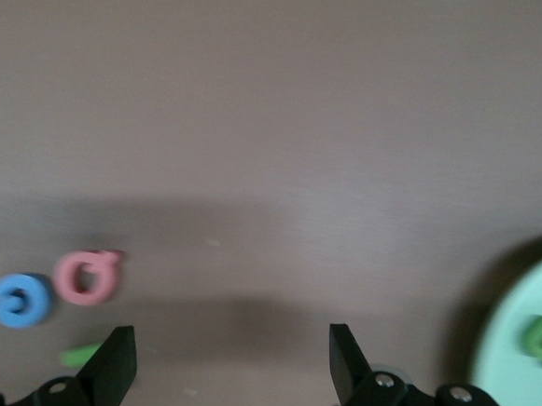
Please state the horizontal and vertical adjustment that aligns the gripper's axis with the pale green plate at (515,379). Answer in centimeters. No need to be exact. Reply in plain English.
To center the pale green plate at (515,379) on the tool axis, the gripper moves 16 cm to the right and 5 cm down.
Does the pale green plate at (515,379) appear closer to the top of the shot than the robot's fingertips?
No.
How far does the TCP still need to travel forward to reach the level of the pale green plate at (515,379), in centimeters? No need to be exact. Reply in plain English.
The along-axis distance from the fingertips to the pale green plate at (515,379) works out to 4 cm.
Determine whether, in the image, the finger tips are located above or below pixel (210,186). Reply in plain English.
In the image, the finger tips are below pixel (210,186).
